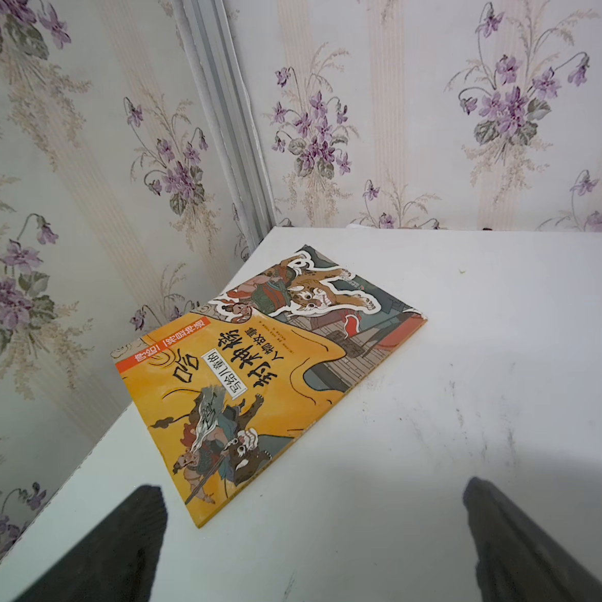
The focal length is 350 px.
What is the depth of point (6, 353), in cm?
26.5
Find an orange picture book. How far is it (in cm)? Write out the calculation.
Position in the image: (241, 372)
Edge pixels: (154, 442), (345, 269)
Size in the image = √((345 - 154)² + (442 - 269)²) = 258 px
Actual size ≈ 22.8 cm
Distance from the camera = focal length × actual size / size in the image = 350 × 22.8 / 258 = 30.9 cm
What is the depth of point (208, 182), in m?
0.452
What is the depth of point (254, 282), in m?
0.373
